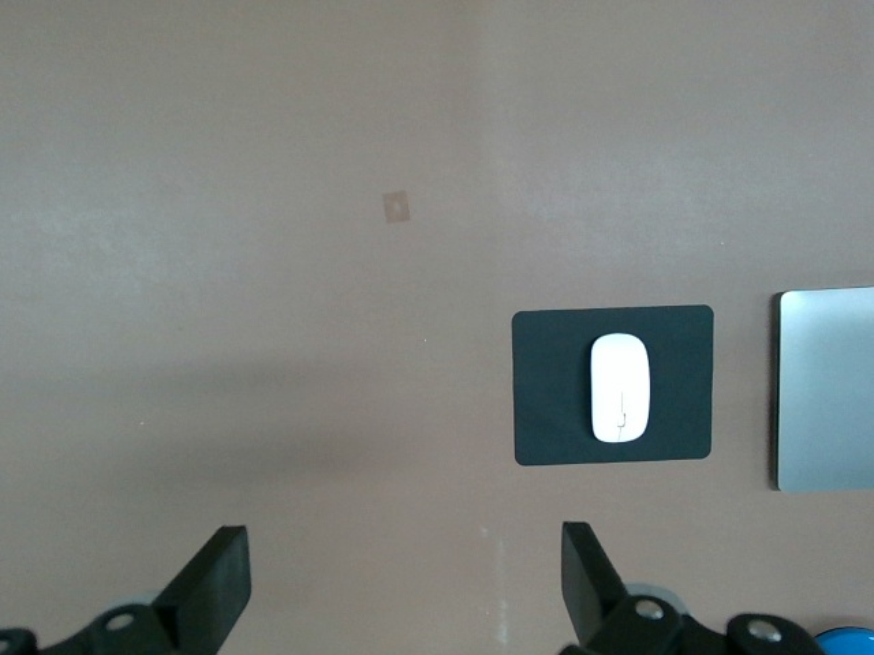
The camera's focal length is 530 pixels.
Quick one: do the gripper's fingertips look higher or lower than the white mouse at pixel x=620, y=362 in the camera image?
lower
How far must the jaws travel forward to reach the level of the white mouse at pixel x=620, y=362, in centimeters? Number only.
36.7
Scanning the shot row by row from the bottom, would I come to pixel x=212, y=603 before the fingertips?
yes
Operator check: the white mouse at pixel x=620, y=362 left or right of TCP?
right
